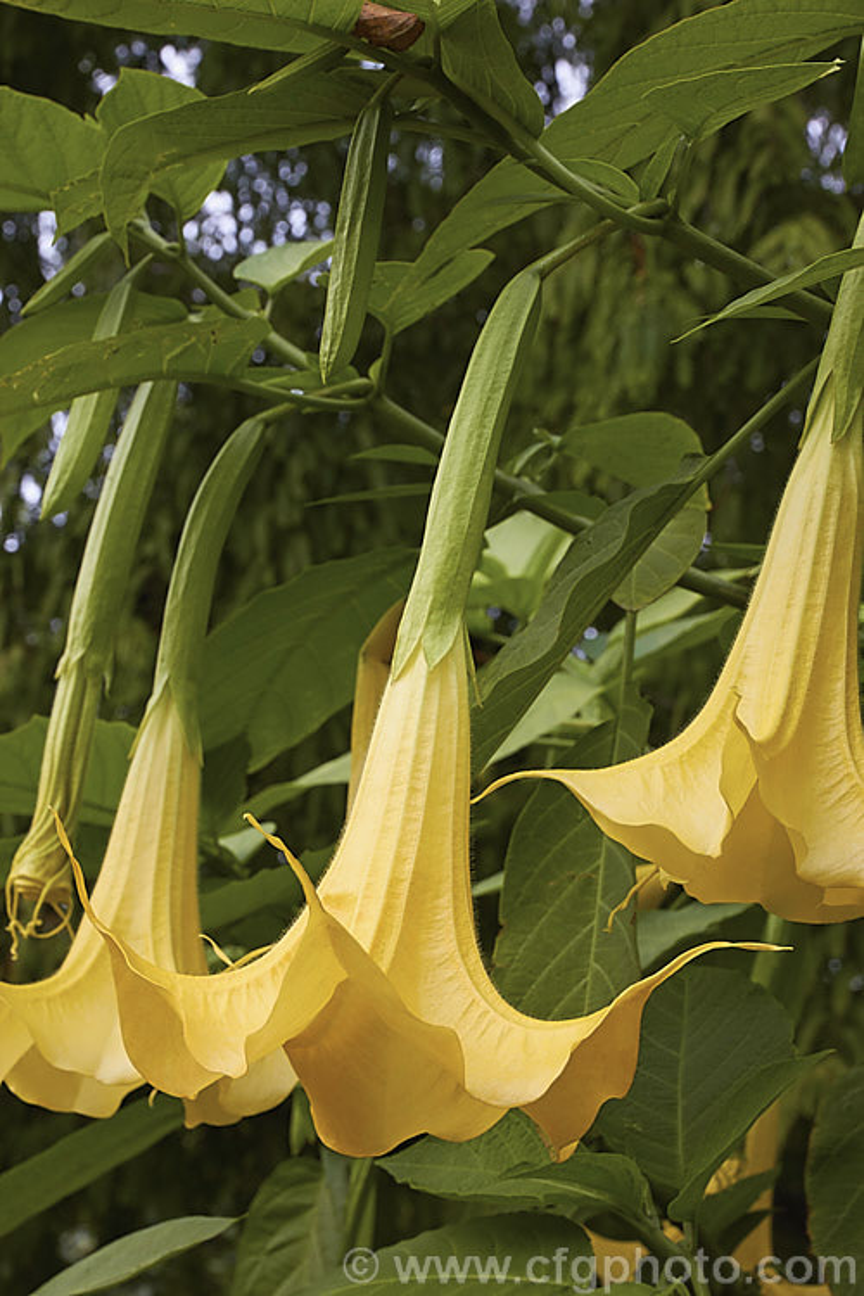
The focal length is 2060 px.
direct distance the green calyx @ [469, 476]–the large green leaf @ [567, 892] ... 6.5 inches
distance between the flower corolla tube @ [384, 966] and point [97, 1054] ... 4.0 inches
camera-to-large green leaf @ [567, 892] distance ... 24.8 inches
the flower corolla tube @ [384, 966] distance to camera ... 18.2 inches
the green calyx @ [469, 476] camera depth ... 20.4 inches
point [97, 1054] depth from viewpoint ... 20.6 inches
